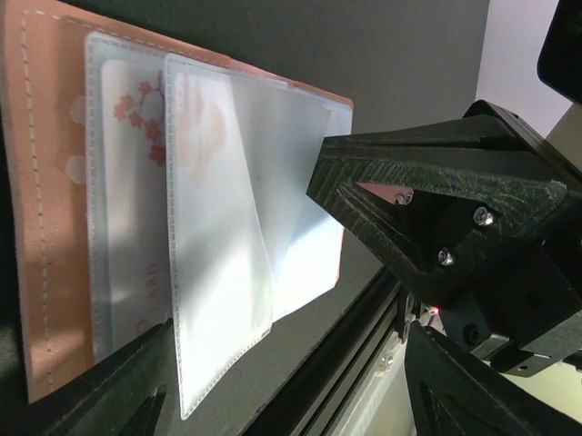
How far does the camera sit from the spot at pixel (469, 332)?
About 5.1 inches
which is deeper the spot at pixel (145, 80) or the spot at pixel (365, 118)
The spot at pixel (365, 118)
Quick one: the spot at pixel (62, 120) or the spot at pixel (289, 391), which is farther out from the camera?
The spot at pixel (289, 391)
Of the spot at pixel (408, 174) and the spot at pixel (103, 257), which lies nearer to the camera?
The spot at pixel (103, 257)
Estimate the true distance between the spot at pixel (469, 332) and the spot at pixel (145, 80).
About 5.2 inches
